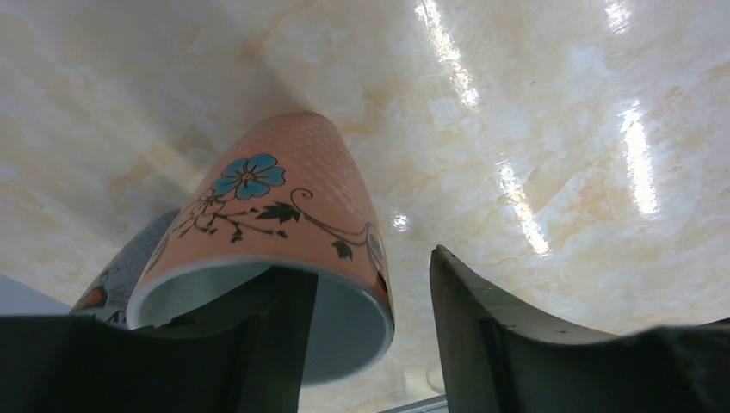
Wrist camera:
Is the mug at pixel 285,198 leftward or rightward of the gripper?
left
